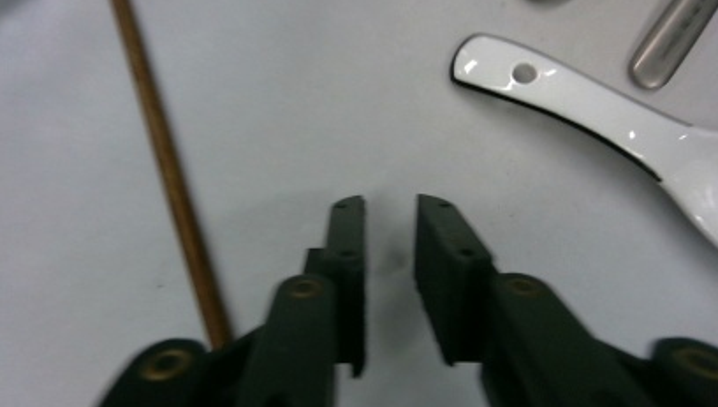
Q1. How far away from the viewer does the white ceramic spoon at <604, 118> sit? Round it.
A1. about 11 centimetres

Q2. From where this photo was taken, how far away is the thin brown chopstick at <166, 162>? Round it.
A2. about 11 centimetres

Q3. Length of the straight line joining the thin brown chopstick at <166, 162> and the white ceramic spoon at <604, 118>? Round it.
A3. about 13 centimetres

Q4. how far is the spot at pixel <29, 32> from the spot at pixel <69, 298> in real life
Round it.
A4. about 8 centimetres

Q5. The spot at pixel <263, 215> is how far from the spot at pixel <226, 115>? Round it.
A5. about 3 centimetres

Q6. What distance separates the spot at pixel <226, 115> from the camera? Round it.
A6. about 12 centimetres

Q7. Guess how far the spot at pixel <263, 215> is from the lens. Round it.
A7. about 12 centimetres

